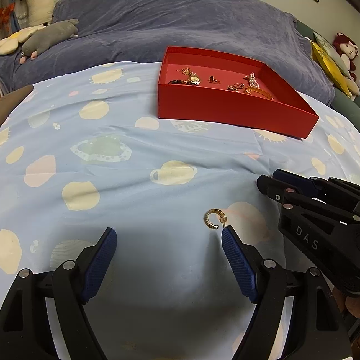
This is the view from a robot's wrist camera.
[request] What's the distance to the red box at x=224, y=110 from the camera position?
Options: 20 cm | 12 cm | 7 cm
[reply] 20 cm
[request] Estimate, in the real 3D scene, the distance from point x=177, y=235 to the red box at x=224, y=110.
Options: 23 cm | 16 cm | 49 cm | 33 cm
[reply] 16 cm
[request] From the camera, how far is point x=185, y=200?
Options: 15 cm | 26 cm
[reply] 15 cm
[request] What's the distance to point x=292, y=209 from the camera position?
Options: 5 cm | 17 cm | 9 cm | 30 cm
[reply] 9 cm
[request] How far into the scene is point x=118, y=166, counting from the camera?
Options: 30 cm | 16 cm
[reply] 16 cm
[request] Along the viewing direction, how far away is point x=304, y=182?
Options: 6 cm | 4 cm | 9 cm | 13 cm
[reply] 13 cm
[request] Depth reading at point x=185, y=100?
Options: 2 cm | 5 cm | 18 cm | 9 cm
[reply] 18 cm
[request] How far apart are point x=131, y=292 and point x=185, y=200 in real space, point to point?
Options: 5 cm | 9 cm
[reply] 9 cm
